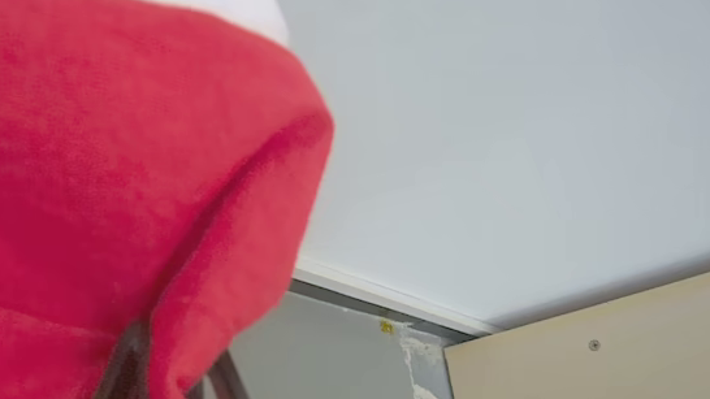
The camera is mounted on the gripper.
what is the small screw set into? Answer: the screw is set into the beige panel in the lower right corner.
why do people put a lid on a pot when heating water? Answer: a lid keeps the heat in, so the water boils faster.
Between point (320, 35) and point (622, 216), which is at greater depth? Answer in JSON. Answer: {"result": "point (622, 216)"}
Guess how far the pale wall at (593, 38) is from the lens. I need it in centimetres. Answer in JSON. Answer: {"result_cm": 46.1}
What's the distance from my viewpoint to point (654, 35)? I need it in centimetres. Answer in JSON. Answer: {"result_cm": 46.5}
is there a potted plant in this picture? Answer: no, there isn't
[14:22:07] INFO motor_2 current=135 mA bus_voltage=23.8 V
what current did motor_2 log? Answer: 135 mA
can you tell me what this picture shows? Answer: a close-up of red cloth at the left with dark gripper fingers below it, in front of pale grey surfaces and a beige panel with a screw in it.
